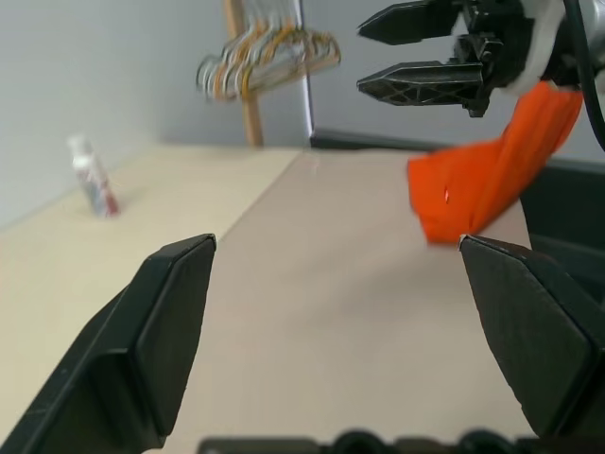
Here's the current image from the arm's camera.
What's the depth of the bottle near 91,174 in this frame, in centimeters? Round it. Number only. 58
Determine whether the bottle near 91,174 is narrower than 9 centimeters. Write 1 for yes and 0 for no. 1
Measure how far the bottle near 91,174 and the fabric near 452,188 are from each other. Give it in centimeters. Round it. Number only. 55
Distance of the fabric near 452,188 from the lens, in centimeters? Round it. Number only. 53
